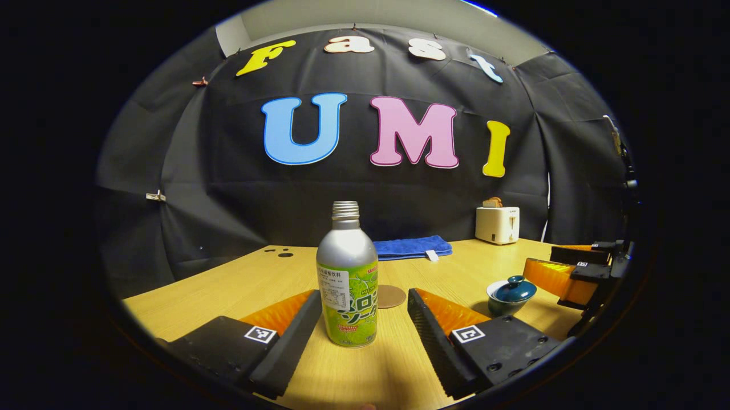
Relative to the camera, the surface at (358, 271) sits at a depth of 150 mm.
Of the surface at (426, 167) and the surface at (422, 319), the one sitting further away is the surface at (426, 167).
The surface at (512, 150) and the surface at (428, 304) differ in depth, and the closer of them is the surface at (428, 304).
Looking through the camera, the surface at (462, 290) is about 287 mm away.
